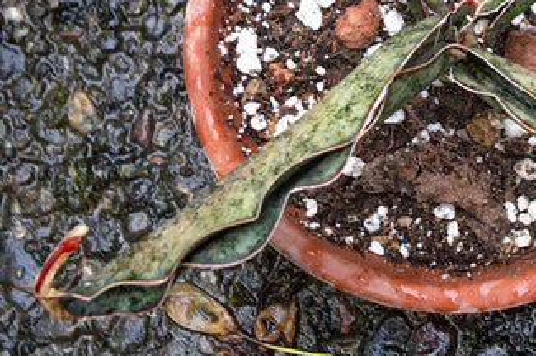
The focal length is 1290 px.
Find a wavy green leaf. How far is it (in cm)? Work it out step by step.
Position in the image: (268, 180)
Opposite edges: (76, 315), (446, 38)
Apparent size = sqrt((446 - 76)^2 + (315 - 38)^2) = 462 px
Physical size: about 8.8 cm
Depth = focal length * physical size / apparent size = 1290 * 8.8 / 462 = 24.6 cm
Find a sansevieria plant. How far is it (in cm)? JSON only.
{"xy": [418, 65], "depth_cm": 27.3}
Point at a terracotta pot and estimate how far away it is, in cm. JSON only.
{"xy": [535, 264], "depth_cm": 32.7}
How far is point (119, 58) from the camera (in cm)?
38.2
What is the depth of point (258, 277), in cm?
37.1
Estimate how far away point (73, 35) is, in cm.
38.3
